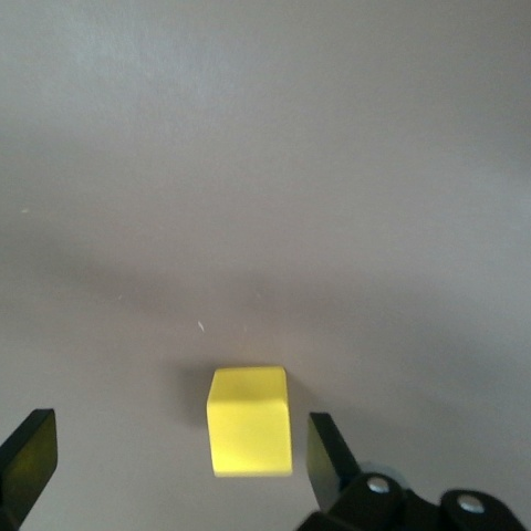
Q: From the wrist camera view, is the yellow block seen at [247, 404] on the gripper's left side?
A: Nope.
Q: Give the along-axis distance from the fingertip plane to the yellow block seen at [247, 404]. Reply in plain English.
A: The yellow block seen at [247, 404]: 88 mm.
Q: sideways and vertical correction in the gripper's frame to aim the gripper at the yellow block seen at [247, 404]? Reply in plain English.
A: You'd move 31 mm to the right and 33 mm down.
